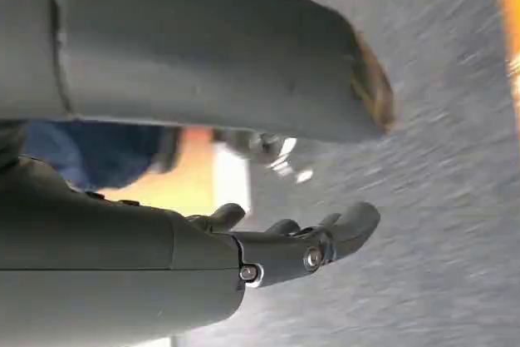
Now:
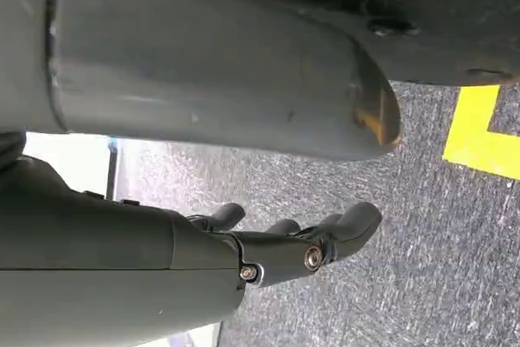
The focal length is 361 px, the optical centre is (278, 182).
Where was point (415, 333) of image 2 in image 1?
out of view
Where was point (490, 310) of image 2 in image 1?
out of view
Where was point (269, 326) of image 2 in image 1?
out of view
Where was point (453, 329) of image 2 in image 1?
out of view
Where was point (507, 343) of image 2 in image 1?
out of view
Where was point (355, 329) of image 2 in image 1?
out of view
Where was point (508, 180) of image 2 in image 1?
out of view
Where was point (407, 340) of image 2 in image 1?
out of view
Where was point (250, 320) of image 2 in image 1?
out of view
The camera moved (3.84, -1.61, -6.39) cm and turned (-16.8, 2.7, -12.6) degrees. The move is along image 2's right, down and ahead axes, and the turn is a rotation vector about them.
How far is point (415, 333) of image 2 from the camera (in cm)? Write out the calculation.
In image 1: out of view, so can't triangulate
Estimated depth ≈ 52.8 cm
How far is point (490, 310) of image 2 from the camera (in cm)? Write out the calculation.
In image 1: out of view, so can't triangulate
Estimated depth ≈ 45.2 cm
